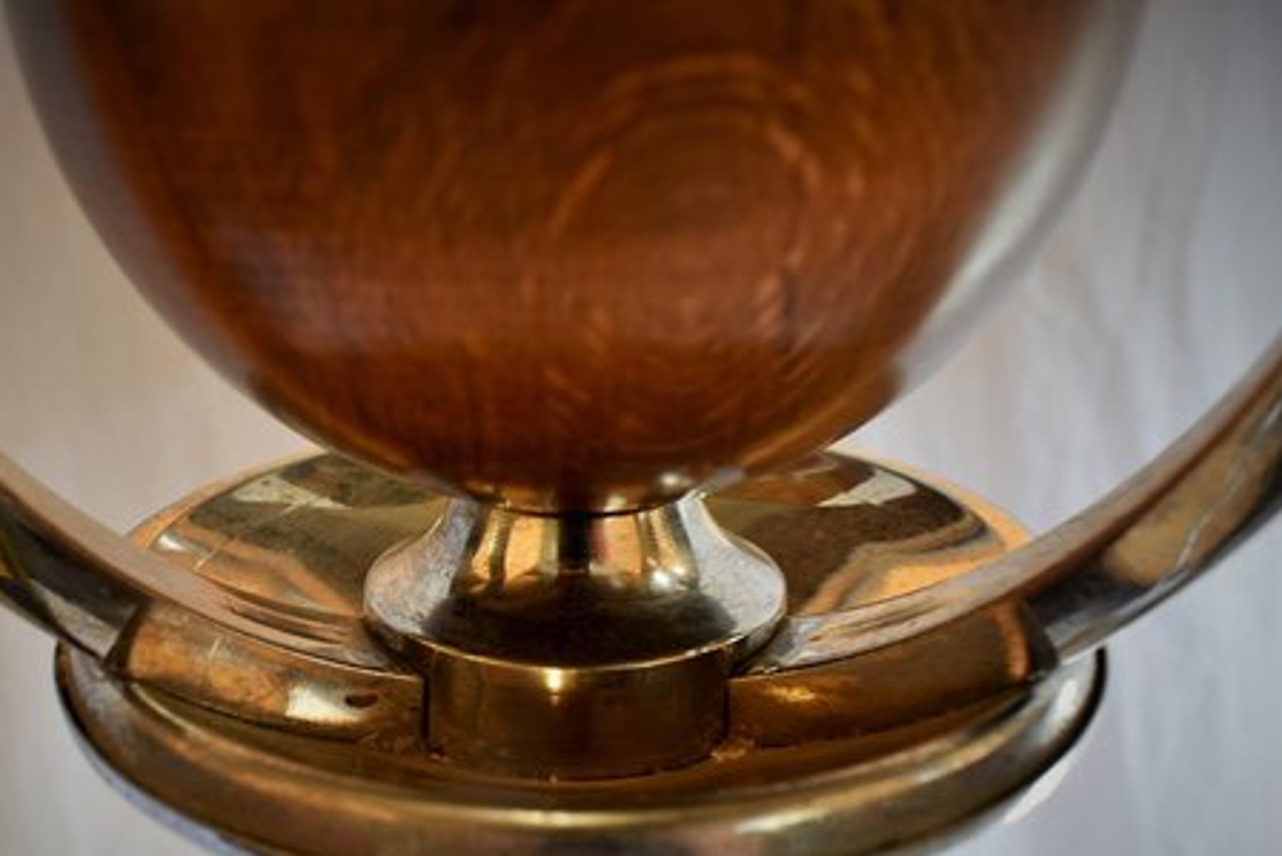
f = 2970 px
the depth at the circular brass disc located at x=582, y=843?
~29.0 cm.
